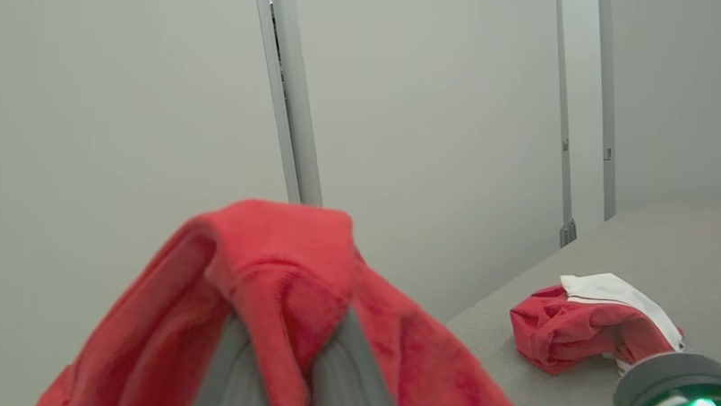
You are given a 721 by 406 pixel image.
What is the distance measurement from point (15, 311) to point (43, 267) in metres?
0.062

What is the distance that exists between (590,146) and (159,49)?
1.232 metres

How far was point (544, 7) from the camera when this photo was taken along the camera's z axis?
133.8cm

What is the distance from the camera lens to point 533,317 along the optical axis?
1.799 ft

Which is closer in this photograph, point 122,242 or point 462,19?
point 122,242

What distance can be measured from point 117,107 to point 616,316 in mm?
637

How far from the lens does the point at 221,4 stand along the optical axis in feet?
2.125

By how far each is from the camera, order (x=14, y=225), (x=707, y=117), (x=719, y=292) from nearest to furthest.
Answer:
(x=14, y=225)
(x=719, y=292)
(x=707, y=117)

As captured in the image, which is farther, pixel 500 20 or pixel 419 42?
pixel 500 20

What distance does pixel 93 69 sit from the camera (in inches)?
20.79

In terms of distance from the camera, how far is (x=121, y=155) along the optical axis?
0.560m

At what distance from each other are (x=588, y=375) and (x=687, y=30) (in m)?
1.026

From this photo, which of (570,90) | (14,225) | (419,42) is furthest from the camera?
(570,90)

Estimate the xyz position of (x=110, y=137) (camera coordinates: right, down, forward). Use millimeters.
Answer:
(-332, -89, 548)

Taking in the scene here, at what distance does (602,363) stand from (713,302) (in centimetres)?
22.3

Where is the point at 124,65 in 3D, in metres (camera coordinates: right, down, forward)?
(-0.316, -0.185, 0.554)

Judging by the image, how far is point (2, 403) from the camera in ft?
1.549

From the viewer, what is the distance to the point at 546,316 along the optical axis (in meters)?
0.524

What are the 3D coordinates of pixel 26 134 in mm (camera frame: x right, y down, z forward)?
(-402, -84, 479)

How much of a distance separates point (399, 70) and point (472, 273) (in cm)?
58.5

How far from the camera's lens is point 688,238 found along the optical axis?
0.874 metres

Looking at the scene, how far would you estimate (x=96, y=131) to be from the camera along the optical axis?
53.6cm

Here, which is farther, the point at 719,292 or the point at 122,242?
the point at 719,292
